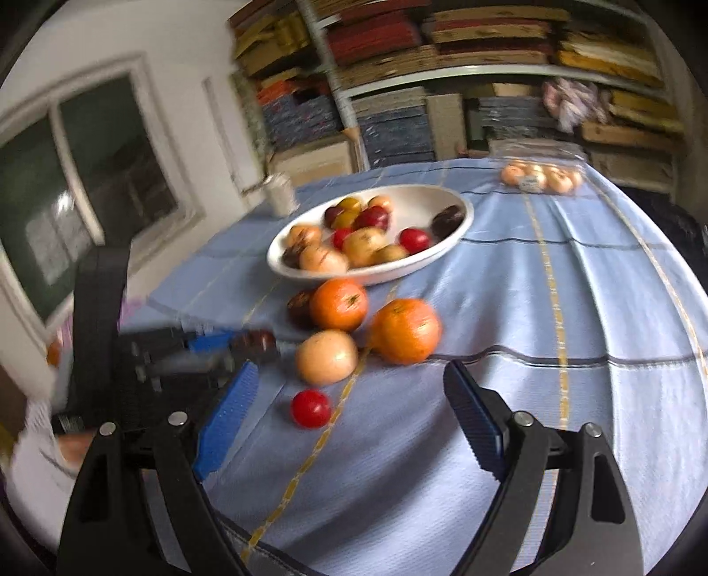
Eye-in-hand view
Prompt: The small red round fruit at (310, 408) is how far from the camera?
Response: The camera is 160 mm from the small red round fruit at (310, 408).

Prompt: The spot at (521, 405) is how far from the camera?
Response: The camera is 134 mm from the spot at (521, 405).

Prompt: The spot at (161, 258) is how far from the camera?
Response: The camera is 1133 mm from the spot at (161, 258).

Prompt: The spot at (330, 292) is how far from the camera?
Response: The camera is 216 mm from the spot at (330, 292).

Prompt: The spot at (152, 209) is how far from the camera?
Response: The camera is 1145 mm from the spot at (152, 209).

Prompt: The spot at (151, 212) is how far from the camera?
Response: The camera is 1140 mm from the spot at (151, 212).

